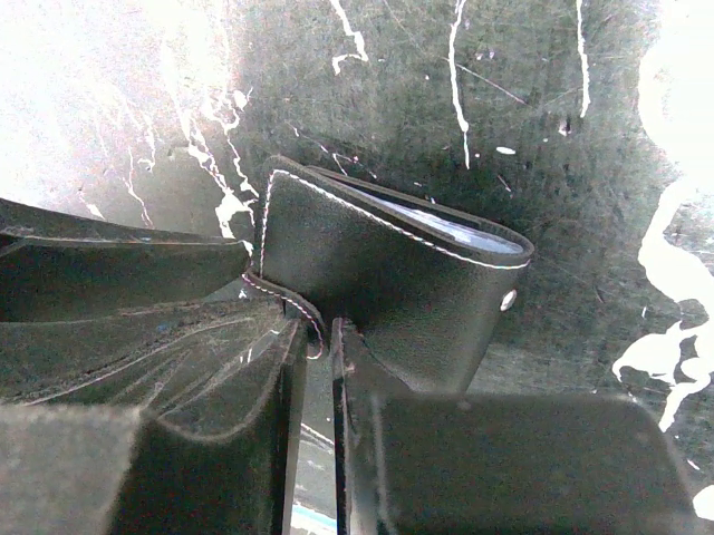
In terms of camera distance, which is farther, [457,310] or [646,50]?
[457,310]

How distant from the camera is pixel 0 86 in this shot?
0.19 metres

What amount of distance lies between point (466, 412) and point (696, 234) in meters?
0.11

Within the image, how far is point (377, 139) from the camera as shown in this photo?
0.448 feet

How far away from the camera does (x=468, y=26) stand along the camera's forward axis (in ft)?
0.37

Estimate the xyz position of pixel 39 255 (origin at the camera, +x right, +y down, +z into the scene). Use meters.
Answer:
(-0.078, -0.003, 0.115)

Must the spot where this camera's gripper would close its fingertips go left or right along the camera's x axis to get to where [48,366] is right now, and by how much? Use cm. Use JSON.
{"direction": "left", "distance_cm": 4.4}

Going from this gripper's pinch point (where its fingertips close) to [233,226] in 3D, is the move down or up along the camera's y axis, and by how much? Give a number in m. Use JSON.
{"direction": "up", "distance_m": 0.034}

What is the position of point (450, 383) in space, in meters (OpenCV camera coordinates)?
(0.028, 0.035, 0.145)

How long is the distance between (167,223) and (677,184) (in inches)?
6.56

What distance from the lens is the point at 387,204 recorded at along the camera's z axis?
0.14 meters

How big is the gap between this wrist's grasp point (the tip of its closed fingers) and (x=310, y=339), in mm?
9

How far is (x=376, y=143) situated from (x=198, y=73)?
0.06 m

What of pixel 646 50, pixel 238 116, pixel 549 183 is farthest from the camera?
pixel 238 116

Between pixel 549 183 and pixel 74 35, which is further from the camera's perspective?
pixel 74 35

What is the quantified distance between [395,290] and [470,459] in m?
0.11

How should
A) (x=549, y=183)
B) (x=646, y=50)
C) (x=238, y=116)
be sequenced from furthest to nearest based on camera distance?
(x=238, y=116) → (x=549, y=183) → (x=646, y=50)

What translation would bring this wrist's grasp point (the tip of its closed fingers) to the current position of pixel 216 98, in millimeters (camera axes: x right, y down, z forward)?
(-31, -72, 1)

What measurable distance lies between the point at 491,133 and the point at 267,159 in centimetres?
7.0

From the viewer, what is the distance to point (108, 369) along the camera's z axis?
0.10m

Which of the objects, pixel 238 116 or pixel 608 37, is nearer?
pixel 608 37

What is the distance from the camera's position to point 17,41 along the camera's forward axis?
0.17 m

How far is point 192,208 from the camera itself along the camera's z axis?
0.18 metres

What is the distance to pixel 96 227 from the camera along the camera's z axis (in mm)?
130

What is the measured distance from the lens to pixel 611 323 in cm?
13.7

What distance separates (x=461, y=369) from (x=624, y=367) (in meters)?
0.05

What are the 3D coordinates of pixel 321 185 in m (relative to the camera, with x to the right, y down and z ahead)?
(-0.010, -0.023, 0.133)
